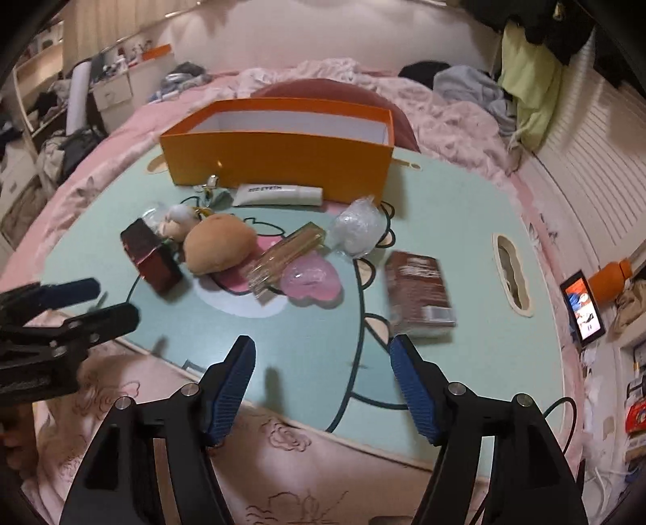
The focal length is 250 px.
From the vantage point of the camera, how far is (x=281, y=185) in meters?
0.225

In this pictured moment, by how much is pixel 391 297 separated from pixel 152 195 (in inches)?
11.37

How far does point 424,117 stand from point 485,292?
1.913ft

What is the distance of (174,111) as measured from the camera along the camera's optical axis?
0.793 metres

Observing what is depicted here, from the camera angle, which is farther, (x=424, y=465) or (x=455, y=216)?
(x=455, y=216)

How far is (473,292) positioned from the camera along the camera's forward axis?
181mm

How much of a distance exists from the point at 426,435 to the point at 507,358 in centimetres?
13.5

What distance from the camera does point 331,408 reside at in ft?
0.421

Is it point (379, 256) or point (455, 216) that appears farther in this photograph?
point (455, 216)

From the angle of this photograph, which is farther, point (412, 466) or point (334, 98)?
point (334, 98)

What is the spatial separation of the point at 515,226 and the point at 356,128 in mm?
237

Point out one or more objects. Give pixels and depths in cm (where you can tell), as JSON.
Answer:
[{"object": "dark pouch", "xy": [151, 254], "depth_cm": 14.0}, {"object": "phone", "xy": [583, 309]}, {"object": "pink heart", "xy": [311, 278], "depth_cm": 16.6}, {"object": "maroon cushion", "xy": [323, 91], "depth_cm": 32.0}, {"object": "white tube", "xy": [279, 195], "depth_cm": 21.7}, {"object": "clear stick", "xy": [289, 252]}]

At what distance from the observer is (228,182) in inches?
9.23

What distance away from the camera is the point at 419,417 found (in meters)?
0.075

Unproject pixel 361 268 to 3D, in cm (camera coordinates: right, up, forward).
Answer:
(3.0, 0.5, 18.9)

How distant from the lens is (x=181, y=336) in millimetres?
148

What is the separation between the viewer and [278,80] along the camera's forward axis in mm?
762

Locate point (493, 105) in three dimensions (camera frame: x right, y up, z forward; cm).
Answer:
(69.7, 68.9, 65.3)
